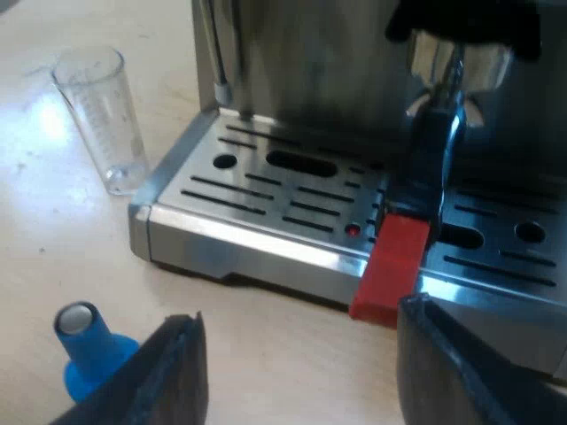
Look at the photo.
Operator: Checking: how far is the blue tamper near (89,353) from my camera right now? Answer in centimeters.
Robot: 31.4 cm
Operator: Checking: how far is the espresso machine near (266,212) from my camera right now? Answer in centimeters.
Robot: 37.7 cm
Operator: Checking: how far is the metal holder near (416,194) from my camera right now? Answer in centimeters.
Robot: 23.4 cm
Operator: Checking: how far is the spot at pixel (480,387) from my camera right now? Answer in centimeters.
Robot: 7.9 cm
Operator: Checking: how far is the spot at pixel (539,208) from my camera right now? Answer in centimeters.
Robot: 37.3 cm
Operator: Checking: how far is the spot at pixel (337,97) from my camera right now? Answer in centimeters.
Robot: 40.8 cm
